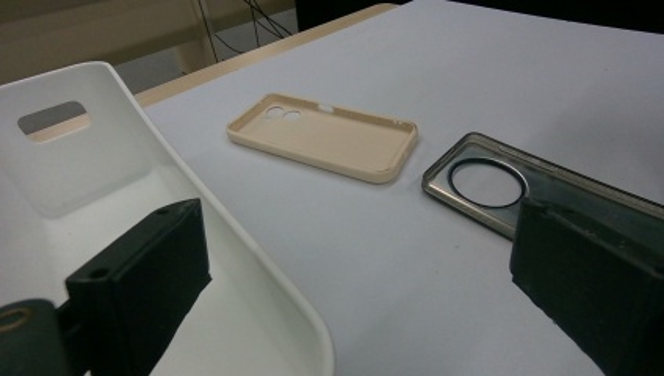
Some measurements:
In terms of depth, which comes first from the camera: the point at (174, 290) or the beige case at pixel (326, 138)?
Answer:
the point at (174, 290)
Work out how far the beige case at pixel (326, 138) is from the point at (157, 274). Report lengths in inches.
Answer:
9.9 inches
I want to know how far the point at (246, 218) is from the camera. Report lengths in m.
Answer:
0.244 metres
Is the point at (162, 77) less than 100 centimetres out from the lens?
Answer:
no
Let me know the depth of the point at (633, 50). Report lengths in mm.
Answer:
392 millimetres
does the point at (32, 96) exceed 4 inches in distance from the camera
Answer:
yes
